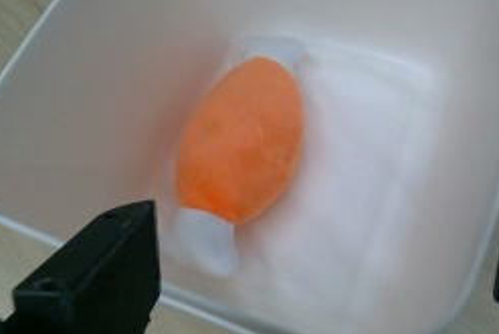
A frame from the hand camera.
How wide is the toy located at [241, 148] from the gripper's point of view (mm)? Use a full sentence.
The toy located at [241, 148] is approximately 73 mm in width.

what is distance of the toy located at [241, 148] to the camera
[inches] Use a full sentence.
The z-distance from the camera to the toy located at [241, 148] is 10.3 in.

